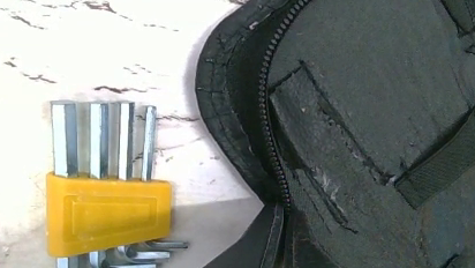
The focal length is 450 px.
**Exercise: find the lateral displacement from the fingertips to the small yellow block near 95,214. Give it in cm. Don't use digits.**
left five centimetres

